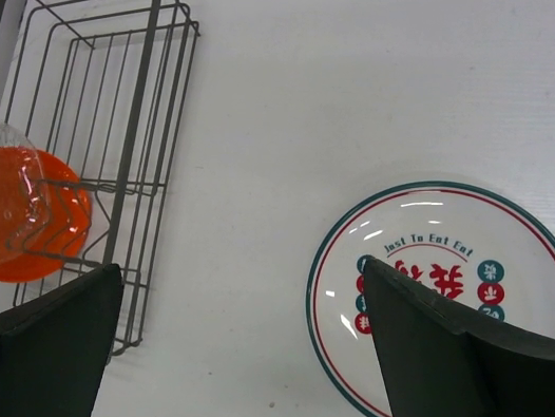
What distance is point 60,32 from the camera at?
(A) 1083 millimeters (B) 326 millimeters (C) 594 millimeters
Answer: C
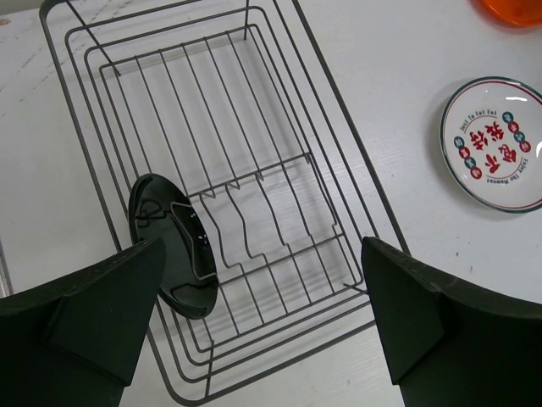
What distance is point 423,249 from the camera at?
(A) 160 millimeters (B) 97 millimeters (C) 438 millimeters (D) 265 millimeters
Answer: C
